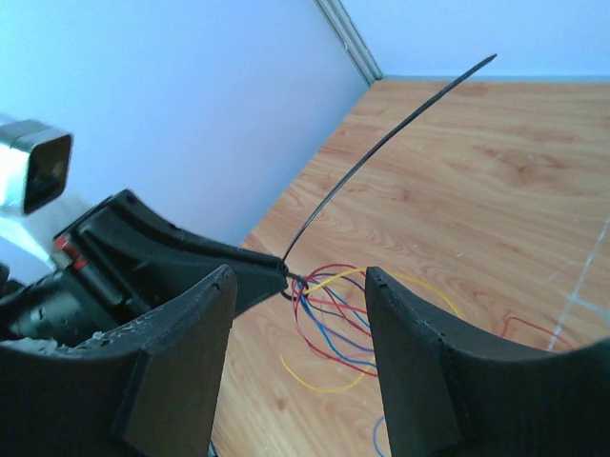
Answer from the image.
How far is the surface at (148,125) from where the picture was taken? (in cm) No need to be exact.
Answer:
67
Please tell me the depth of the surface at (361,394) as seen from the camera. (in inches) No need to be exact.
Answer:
17
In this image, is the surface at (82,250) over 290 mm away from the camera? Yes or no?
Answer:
No
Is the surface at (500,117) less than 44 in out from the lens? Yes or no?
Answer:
Yes
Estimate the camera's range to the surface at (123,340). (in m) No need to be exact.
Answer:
0.08
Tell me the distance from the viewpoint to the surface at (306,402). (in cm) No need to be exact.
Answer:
47
